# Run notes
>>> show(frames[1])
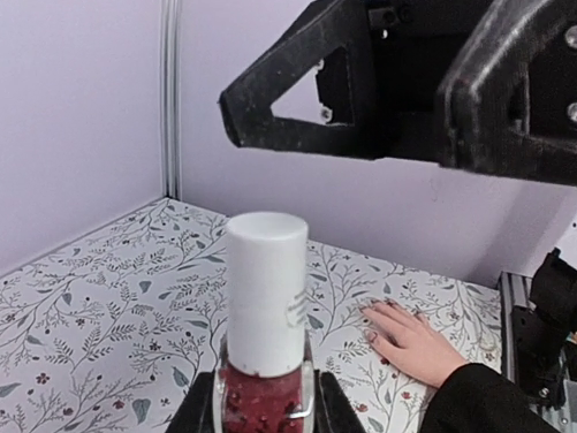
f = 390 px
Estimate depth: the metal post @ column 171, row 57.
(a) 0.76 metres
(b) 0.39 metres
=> (a)
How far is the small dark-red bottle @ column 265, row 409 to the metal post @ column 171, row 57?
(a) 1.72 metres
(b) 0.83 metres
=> (b)
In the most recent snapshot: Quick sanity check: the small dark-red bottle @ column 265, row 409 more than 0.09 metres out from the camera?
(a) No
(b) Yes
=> (a)
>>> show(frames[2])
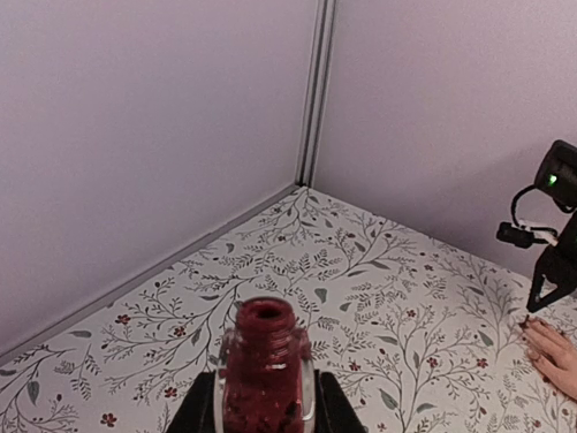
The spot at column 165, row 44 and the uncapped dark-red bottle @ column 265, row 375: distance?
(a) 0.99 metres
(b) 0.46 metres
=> (b)
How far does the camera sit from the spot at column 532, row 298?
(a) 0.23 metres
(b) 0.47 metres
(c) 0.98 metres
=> (b)
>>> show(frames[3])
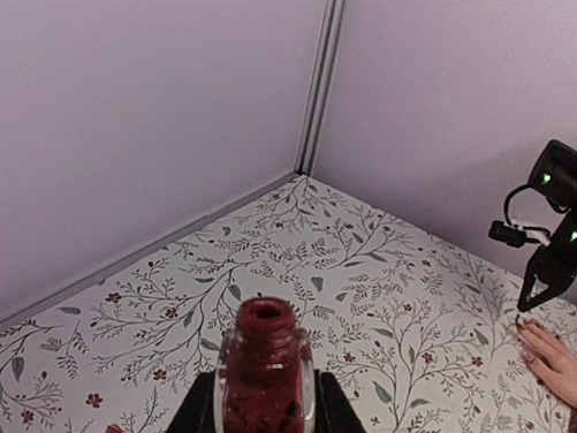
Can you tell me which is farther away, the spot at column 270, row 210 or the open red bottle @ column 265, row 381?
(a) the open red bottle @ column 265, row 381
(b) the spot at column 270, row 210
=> (b)
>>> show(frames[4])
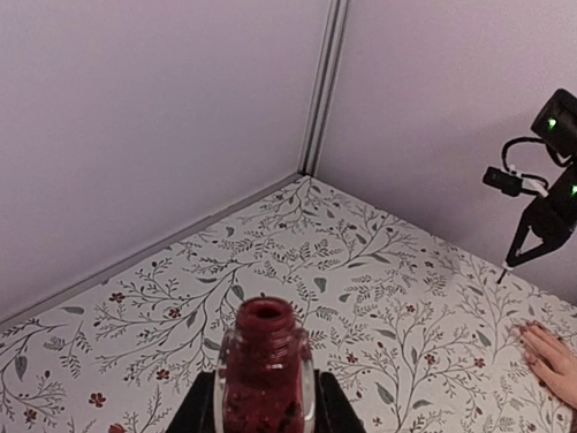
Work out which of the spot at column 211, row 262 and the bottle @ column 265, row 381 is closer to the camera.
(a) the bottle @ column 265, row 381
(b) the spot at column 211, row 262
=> (a)
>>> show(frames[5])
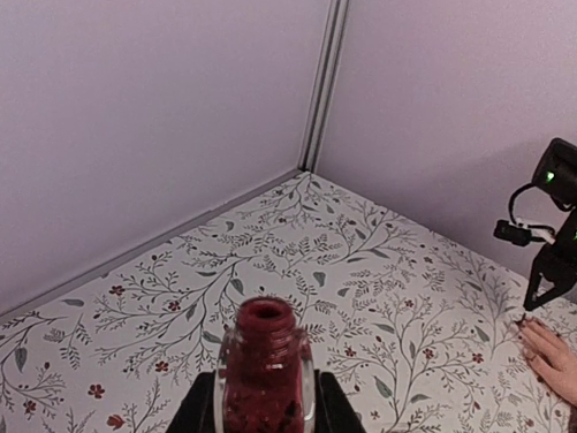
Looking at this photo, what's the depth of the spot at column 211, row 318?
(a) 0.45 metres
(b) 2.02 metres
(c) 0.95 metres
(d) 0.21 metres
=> (a)
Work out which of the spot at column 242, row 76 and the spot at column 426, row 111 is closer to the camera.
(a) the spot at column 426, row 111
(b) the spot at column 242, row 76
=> (b)
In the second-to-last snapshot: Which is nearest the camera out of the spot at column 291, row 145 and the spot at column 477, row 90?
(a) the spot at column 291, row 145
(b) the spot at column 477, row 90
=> (b)
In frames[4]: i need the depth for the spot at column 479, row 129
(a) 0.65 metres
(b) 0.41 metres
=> (a)
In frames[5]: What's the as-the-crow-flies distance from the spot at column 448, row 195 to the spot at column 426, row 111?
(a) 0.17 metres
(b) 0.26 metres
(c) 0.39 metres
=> (a)
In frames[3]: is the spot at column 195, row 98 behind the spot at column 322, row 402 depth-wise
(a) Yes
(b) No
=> (a)
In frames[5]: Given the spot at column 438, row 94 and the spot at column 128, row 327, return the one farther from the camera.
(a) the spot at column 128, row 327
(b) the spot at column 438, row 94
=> (b)
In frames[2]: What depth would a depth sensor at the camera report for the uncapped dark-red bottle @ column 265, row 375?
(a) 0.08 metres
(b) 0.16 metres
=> (a)
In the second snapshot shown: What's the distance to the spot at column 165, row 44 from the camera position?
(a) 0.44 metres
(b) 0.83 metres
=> (a)
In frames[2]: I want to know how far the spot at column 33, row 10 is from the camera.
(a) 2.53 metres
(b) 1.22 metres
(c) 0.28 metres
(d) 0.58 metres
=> (c)
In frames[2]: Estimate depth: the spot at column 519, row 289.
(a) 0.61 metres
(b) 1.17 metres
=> (a)
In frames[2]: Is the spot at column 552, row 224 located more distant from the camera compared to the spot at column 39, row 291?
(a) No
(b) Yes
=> (b)
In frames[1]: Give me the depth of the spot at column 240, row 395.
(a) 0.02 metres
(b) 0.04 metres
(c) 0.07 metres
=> (c)
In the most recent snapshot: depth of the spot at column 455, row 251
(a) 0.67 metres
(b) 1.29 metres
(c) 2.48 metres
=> (a)
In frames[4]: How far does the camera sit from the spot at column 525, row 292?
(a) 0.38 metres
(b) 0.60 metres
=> (b)
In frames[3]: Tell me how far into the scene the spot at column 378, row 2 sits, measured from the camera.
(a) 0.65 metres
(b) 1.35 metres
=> (a)
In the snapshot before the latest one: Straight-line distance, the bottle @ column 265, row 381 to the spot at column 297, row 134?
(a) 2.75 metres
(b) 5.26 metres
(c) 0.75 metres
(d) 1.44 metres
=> (c)
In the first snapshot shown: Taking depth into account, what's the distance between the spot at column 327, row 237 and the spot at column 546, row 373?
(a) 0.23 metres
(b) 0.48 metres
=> (b)
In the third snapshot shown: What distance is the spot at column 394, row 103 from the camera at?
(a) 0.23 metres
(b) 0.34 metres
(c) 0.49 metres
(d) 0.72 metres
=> (d)
